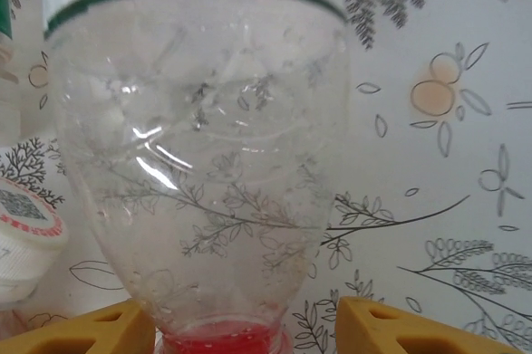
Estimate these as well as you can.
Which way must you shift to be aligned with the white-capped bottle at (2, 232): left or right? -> left
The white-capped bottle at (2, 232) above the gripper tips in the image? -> yes
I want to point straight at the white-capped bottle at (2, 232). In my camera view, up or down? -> up
